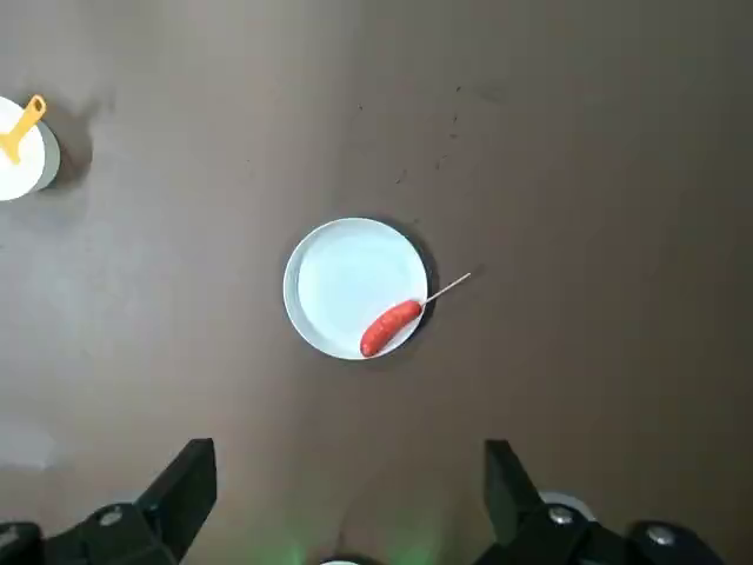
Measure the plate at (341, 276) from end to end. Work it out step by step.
True size: about 18.2 cm
Edge pixels: (299, 333), (400, 233)
Apparent size = sqrt((400 - 299)^2 + (333 - 233)^2) = 142 px
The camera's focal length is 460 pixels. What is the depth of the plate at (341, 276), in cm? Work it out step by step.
Depth = focal length * true size / apparent size = 460 * 18.2 / 142 = 59.0 cm
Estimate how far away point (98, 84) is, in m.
0.56
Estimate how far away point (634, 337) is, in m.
0.60
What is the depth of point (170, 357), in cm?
61.2
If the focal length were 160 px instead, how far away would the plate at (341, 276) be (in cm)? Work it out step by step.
Depth = focal length * true size / apparent size = 160 * 18.2 / 142 = 20.5 cm
